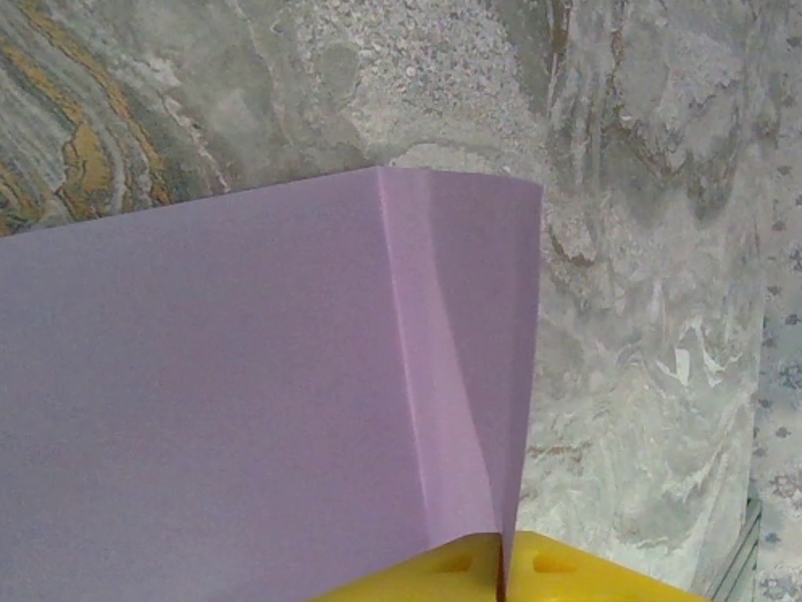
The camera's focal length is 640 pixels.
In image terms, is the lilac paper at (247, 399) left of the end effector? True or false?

true

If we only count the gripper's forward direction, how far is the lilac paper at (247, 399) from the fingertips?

about 3.4 centimetres

